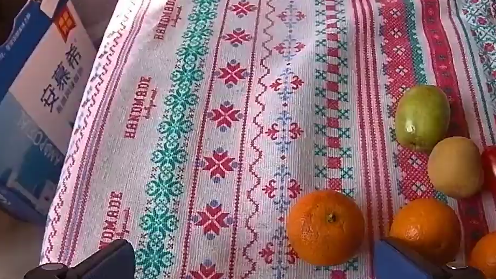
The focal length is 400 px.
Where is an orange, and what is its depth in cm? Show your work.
Pixel: (325, 223)
Edge pixels: (286, 227), (364, 227)
Span in the image = 364 - 286 = 78 px
Actual span: about 3.1 cm
Distance from the camera = focal length * actual span / span in the image = 400 * 3.1 / 78 = 15.9 cm
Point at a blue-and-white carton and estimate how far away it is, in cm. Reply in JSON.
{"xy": [28, 84], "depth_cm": 39.5}
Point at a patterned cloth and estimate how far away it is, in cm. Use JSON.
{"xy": [271, 28], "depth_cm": 24.1}
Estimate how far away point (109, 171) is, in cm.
19.6
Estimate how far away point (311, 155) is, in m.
0.192
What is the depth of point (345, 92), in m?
0.213
